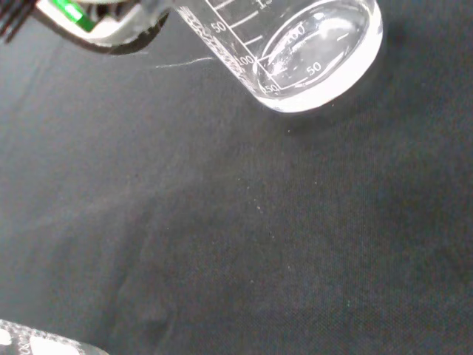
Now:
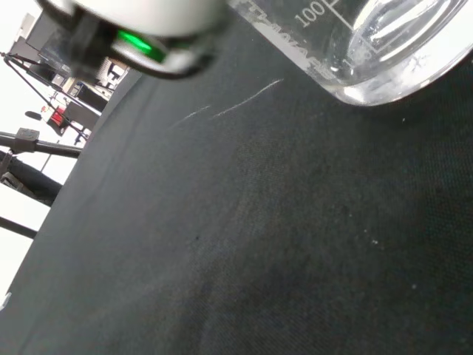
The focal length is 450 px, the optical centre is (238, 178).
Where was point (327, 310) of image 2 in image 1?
[226, 243]
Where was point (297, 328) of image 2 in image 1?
[207, 251]
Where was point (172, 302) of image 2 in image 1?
[116, 221]
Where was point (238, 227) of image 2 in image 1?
[171, 175]
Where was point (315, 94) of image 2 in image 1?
[237, 85]
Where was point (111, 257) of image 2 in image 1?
[51, 171]
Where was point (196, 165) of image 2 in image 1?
[136, 110]
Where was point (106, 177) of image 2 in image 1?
[34, 87]
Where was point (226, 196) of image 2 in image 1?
[162, 147]
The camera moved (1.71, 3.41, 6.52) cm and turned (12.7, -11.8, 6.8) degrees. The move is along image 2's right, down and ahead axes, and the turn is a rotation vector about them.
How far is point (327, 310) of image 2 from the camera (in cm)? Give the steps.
Match in image 1: (226, 243)
Lens distortion: small
Without the rotation = (226, 243) rotated by (-12.7, 11.8, -6.8) degrees = (337, 348)
Shift in y = 348 - 310 = 38 px
Pixels from centre = 348 - 178 = 170 px
Depth = (focal length * move down - pixels from centre * move ahead) / shift = (450 * 3.41 - 170 * 6.52) / 38 = (1534.5 - 1108.4) / 38 = 426.1 / 38 = 11.2 cm
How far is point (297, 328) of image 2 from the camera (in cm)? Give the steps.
Match in image 1: (207, 251)
Lens distortion: small
Without the rotation = (207, 251) rotated by (-12.7, 11.8, -6.8) degrees = (317, 358)
Shift in y = 358 - 328 = 30 px
Pixels from centre = 358 - 178 = 180 px
Depth = (focal length * move down - pixels from centre * move ahead) / shift = (450 * 3.41 - 180 * 6.52) / 30 = (1534.5 - 1173.6) / 30 = 360.9 / 30 = 12.0 cm
